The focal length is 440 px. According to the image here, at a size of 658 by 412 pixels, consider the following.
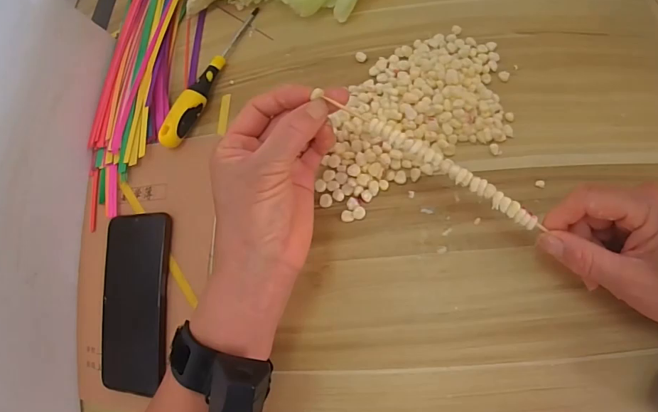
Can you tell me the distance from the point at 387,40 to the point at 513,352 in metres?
0.27

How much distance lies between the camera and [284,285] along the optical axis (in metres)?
0.27

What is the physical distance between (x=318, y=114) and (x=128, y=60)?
0.958 ft

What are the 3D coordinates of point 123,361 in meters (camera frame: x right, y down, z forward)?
(-0.191, 0.132, 0.348)

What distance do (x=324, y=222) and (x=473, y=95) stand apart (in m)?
0.15

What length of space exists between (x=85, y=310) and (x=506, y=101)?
0.42 meters

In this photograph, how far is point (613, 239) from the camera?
23.9 centimetres

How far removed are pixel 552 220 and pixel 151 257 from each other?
0.32 m

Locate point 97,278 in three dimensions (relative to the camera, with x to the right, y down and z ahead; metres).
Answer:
(-0.227, 0.060, 0.377)

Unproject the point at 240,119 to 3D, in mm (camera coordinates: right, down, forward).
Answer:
(-60, -60, 290)

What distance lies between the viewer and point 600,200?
212 millimetres

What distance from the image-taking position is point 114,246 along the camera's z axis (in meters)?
0.38

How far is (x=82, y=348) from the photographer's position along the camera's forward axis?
1.215 feet

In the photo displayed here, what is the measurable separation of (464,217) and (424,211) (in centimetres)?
2.9

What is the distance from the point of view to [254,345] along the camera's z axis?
269mm

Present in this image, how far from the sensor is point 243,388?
8.55 inches

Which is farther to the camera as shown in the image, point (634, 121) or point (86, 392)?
point (86, 392)

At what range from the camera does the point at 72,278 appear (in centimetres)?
38.9

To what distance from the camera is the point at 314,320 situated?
1.044 ft
